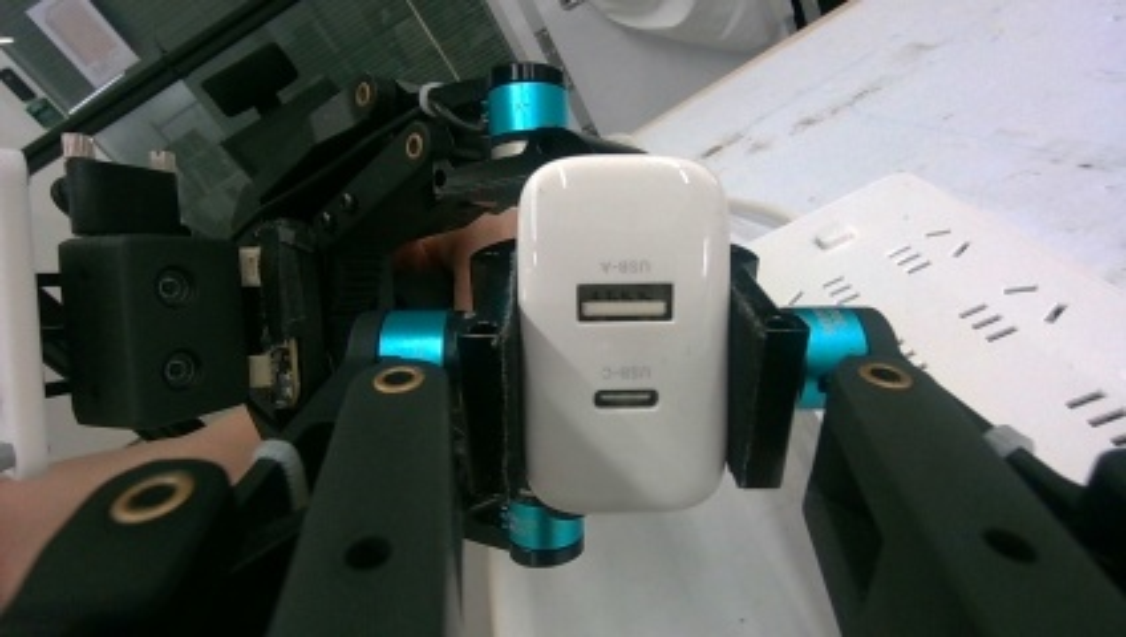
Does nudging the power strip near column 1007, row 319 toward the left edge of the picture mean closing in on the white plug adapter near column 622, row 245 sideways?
Yes.
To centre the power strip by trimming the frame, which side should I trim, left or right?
Left.
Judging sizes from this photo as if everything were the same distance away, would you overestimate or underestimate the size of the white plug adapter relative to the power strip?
Overestimate.
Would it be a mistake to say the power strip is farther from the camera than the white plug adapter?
No.
